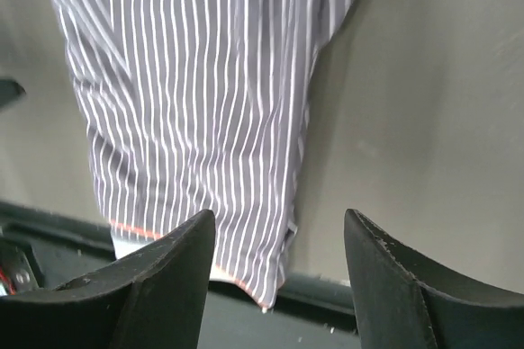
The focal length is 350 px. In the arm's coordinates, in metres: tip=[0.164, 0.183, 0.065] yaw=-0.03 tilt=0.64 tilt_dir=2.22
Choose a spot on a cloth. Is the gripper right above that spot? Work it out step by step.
Cloth: at (194, 44)
Where the gripper would land: (323, 170)
Gap right in the image ≈ -0.074 m
Gap up in the image ≈ 0.065 m
Image right, in the arm's axes = (cos(yaw), sin(yaw)) = (cos(-0.03), sin(-0.03)) = (1.000, -0.030)
Image up, in the arm's axes = (-sin(yaw), cos(yaw)) = (0.030, 1.000)
Move = gap right * image right + gap up * image up = -0.074 * (1.000, -0.030) + 0.065 * (0.030, 1.000) = (-0.072, 0.067) m
Goal = tip + move = (0.164, 0.183) + (-0.072, 0.067) = (0.092, 0.250) m
Length of the move = sqrt((-0.072)^2 + 0.067^2) = 0.098 m
Lined up (within 0.02 m)? 0.098 >= 0.02, so no
